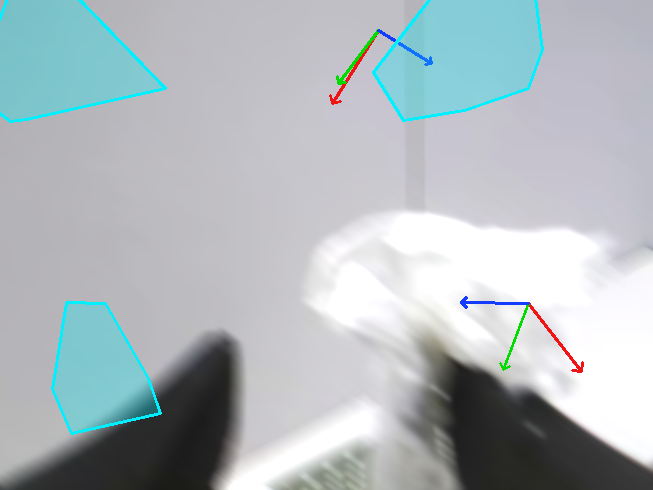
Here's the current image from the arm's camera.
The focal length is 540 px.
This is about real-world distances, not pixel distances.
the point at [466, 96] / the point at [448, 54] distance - 4 cm
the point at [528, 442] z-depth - 8 cm
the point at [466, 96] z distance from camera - 44 cm
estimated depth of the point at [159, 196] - 33 cm
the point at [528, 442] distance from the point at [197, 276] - 30 cm
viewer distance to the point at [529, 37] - 46 cm
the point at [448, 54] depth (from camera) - 42 cm
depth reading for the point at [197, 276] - 36 cm
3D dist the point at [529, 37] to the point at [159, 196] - 34 cm
